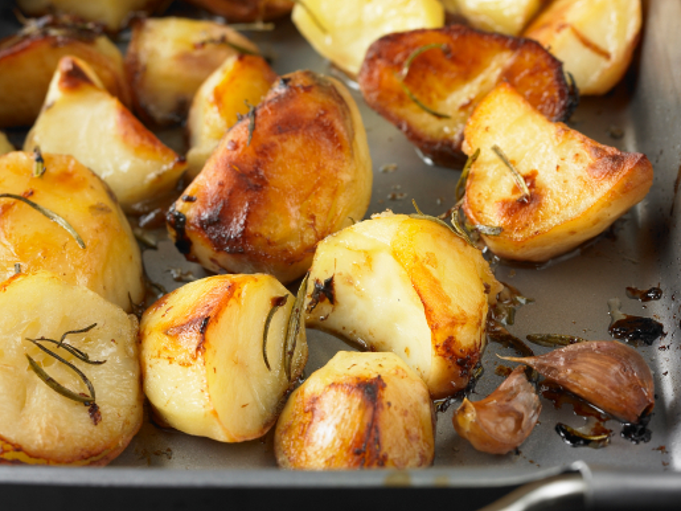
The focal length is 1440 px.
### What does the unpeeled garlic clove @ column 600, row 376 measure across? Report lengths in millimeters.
17mm

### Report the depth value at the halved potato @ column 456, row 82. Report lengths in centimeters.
43.3cm

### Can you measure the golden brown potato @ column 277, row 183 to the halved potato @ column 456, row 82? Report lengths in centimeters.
7.6cm

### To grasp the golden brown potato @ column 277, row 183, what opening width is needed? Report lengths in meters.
0.039m

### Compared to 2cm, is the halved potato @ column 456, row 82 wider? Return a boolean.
True

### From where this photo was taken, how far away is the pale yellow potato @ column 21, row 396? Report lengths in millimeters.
347mm

